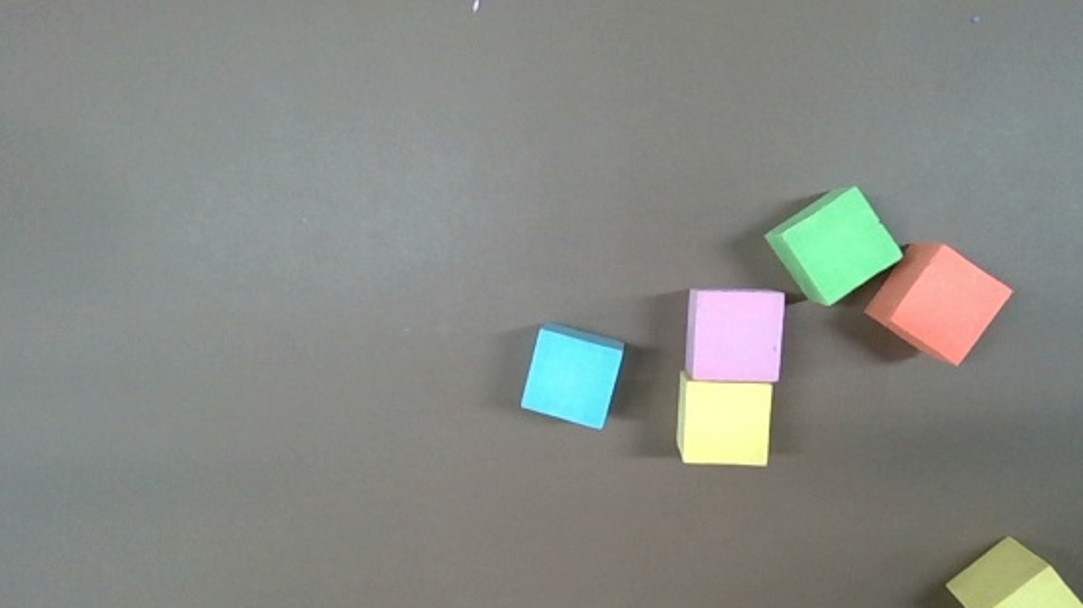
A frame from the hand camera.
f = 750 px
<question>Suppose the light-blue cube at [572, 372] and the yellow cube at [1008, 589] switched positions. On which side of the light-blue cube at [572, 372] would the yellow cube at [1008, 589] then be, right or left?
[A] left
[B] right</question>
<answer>A</answer>
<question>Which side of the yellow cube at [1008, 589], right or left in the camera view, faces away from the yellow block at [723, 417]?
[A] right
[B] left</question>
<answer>A</answer>
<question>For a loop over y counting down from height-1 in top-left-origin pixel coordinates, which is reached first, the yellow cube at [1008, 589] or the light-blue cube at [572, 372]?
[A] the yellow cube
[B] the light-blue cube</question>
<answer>A</answer>
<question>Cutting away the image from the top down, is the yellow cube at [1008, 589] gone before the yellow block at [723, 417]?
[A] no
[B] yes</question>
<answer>A</answer>
